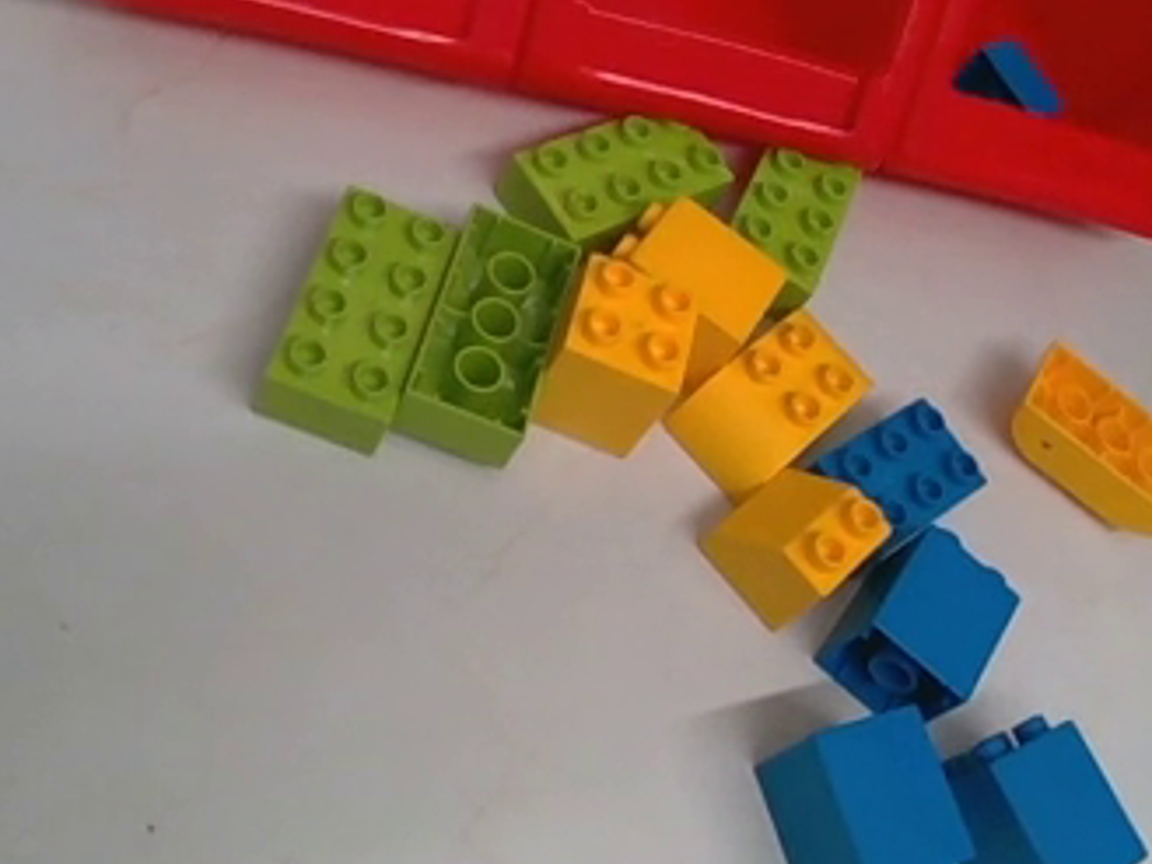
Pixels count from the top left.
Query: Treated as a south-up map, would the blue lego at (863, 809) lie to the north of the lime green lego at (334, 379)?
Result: yes
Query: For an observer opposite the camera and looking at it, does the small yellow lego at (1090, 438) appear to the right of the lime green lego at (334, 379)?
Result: no
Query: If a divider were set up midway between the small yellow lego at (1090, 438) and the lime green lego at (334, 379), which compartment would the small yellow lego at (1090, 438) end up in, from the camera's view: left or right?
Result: right
